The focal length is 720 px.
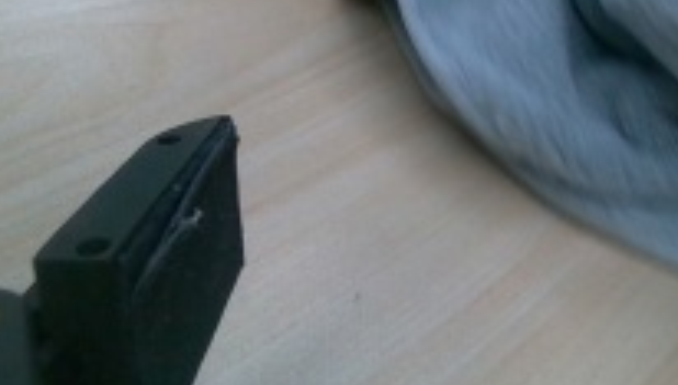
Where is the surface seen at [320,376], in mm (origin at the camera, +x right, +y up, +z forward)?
(-3, -37, 151)

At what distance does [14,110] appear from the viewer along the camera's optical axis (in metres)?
0.174

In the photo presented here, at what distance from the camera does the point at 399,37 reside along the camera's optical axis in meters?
0.216

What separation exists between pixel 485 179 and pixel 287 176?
0.054 metres

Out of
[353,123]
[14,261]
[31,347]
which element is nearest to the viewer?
[31,347]

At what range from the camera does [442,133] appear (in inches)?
7.86

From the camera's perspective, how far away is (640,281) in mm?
183

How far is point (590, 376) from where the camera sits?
6.47 inches

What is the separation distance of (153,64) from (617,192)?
5.16 inches

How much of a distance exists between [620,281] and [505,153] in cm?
4.5

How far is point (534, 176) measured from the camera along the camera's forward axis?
7.72 inches

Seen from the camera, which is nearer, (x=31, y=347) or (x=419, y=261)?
(x=31, y=347)

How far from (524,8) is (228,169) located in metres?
0.146

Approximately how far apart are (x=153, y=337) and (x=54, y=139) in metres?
0.112

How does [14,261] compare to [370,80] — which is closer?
[14,261]

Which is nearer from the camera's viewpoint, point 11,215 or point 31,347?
point 31,347

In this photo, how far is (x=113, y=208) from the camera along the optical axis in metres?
0.076

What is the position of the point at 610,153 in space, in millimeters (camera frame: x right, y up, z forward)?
(77, 11, 196)

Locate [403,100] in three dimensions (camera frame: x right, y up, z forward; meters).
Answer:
(0.019, 0.027, 0.204)

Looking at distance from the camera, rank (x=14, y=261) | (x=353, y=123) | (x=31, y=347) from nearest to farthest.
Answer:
1. (x=31, y=347)
2. (x=14, y=261)
3. (x=353, y=123)

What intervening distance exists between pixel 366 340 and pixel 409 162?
53 millimetres

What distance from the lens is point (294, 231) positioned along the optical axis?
0.558 ft

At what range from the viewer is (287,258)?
0.166 meters
